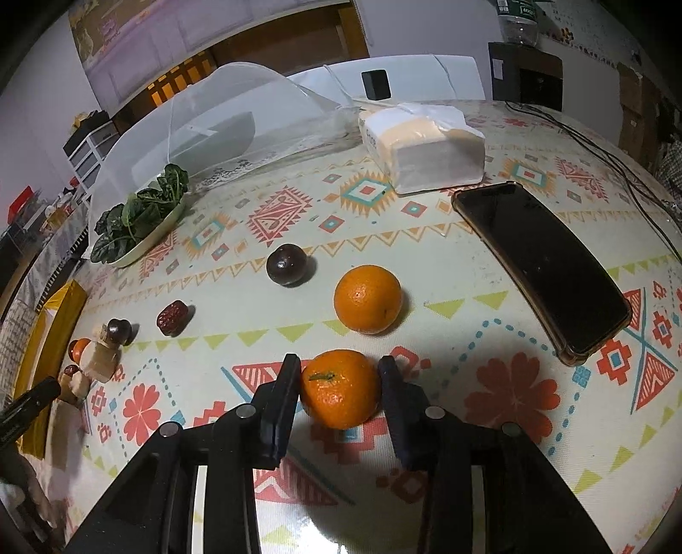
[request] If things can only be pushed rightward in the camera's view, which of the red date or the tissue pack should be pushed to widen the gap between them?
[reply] the tissue pack
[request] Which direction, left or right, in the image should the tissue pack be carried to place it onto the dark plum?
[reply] left
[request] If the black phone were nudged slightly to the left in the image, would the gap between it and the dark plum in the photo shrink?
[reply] yes
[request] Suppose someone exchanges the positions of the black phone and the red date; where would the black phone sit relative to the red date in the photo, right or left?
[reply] left
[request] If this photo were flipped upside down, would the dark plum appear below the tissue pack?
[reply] no
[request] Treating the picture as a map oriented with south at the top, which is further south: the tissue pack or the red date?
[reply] the tissue pack
